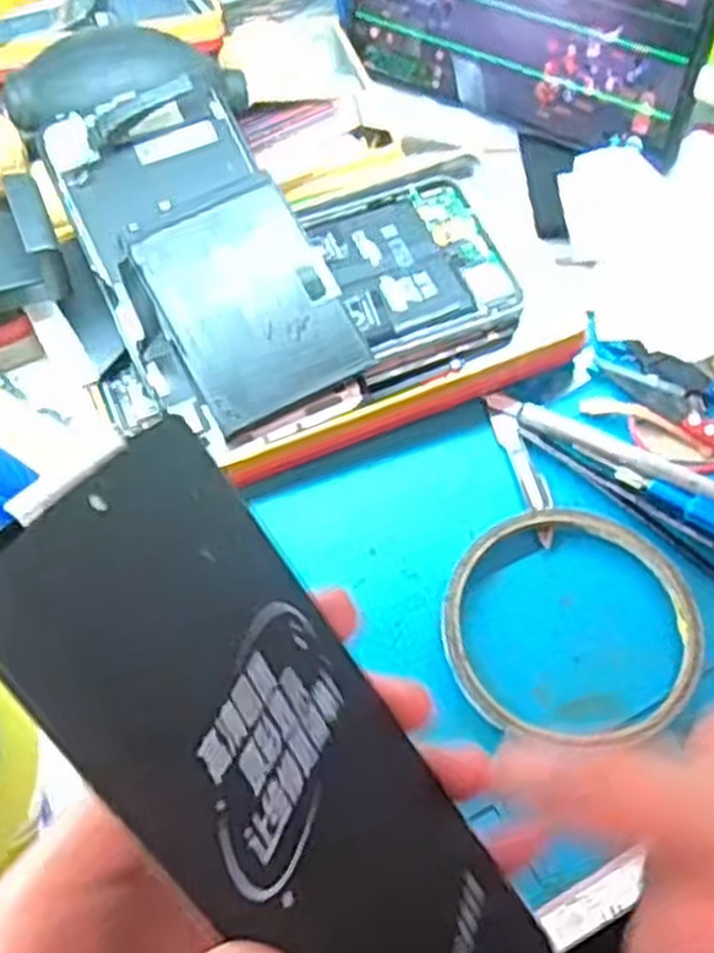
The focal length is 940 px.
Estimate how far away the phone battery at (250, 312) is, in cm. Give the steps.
Opposite edges: (195, 214), (299, 409)
True size ≈ 7.8 cm
Apparent size = √((299 − 195)² + (409 − 214)²) = 221 px
Distance = focal length × true size / apparent size = 940 × 7.8 / 221 = 33.2 cm
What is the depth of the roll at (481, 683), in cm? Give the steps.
Opposite edges: (440, 625), (704, 625)
True size ≈ 8.8 cm
Apparent size = 704 − 440 = 264 px
Distance = focal length × true size / apparent size = 940 × 8.8 / 264 = 31.3 cm
